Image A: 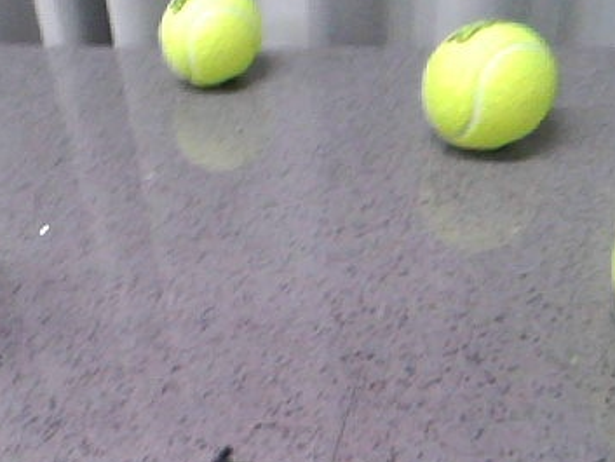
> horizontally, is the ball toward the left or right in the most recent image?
right
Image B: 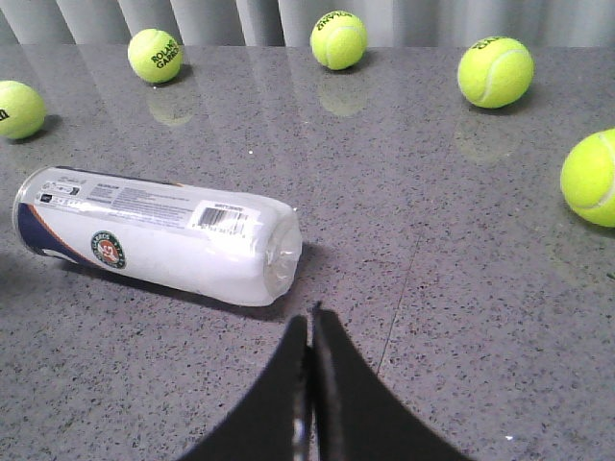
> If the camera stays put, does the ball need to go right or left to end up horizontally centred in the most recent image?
left
